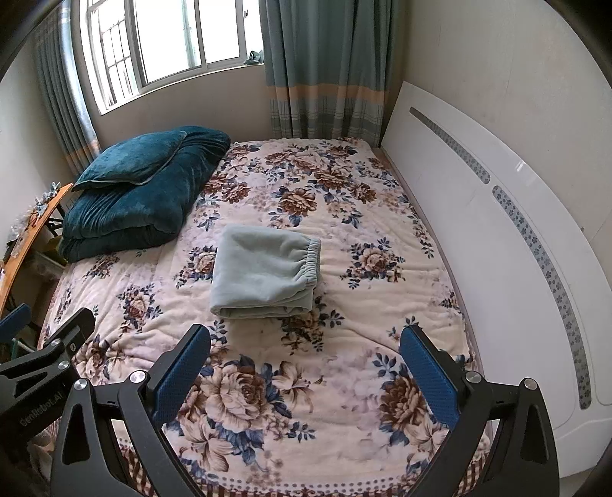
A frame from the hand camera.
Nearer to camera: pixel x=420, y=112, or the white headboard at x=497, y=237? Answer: Between the white headboard at x=497, y=237 and pixel x=420, y=112, the nearer to the camera turns out to be the white headboard at x=497, y=237.
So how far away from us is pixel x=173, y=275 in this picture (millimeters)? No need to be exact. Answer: The z-distance from the camera to pixel x=173, y=275 is 744 millimetres.
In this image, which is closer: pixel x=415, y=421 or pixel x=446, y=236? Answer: Comparing pixel x=415, y=421 with pixel x=446, y=236, the nearer to the camera is pixel x=415, y=421.
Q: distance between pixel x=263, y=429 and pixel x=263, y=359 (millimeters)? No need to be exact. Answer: From pixel x=263, y=429 to pixel x=263, y=359 it is 195 millimetres.
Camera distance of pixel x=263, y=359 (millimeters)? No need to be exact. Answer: The camera is separated from pixel x=263, y=359 by 579 millimetres.
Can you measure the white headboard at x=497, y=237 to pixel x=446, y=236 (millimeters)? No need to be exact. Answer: The 3D distance between the white headboard at x=497, y=237 and pixel x=446, y=236 comes to 257 millimetres.
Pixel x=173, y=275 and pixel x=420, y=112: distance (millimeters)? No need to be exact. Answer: As the crow flies, pixel x=173, y=275 to pixel x=420, y=112 is 1330 millimetres.
